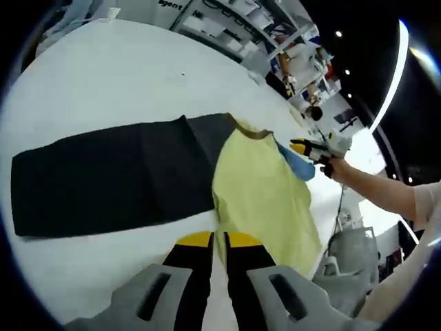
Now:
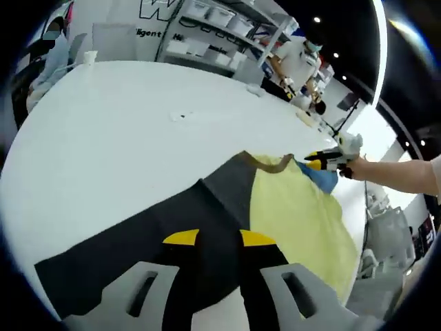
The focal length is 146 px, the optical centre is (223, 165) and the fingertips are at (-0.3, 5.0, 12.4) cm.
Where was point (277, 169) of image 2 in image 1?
[254, 136]
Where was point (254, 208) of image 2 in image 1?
[224, 155]
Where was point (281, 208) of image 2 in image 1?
[250, 166]
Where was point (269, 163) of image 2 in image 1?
[248, 128]
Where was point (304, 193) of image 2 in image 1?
[276, 167]
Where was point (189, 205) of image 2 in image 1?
[168, 133]
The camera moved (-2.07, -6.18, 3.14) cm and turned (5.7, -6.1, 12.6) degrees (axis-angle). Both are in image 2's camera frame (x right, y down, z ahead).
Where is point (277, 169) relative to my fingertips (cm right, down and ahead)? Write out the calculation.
In image 1: (254, 136)
Lens distortion: small
With the camera's turn undone = (254, 136) rotated by (-5.7, 6.1, -12.6) degrees = (264, 142)
Shift in y = 142 - 169 = -27 px
Pixels from centre = 142 - 165 = -23 px
Depth = (focal length * move down - pixels from centre * move ahead) / shift = (146 * (-6.18) - (-23) * 3.14) / (-27) = (-902.28 - (-72.22)) / (-27) = -830.06 / (-27) = 30.7 cm
Right of the camera: about 11.9 cm
Down from the camera: about 0.9 cm
Offset = (right, down, depth) - fingertips = (11.9, 0.9, 30.7) - (-0.3, 5.0, 12.4) = (12.2, -4.1, 18.3) cm
Between the fingers? no
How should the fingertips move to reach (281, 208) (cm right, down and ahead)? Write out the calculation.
In image 1: (250, 166)
Lens distortion: too large to triangulate
Depth by eye: about 23.6 cm
Right of the camera: about 10.2 cm
Down from the camera: about 7.6 cm
Offset = (right, down, depth) - fingertips = (10.2, 7.6, 23.6) - (-0.3, 5.0, 12.4) = (10.5, 2.6, 11.2) cm
Between the fingers? no
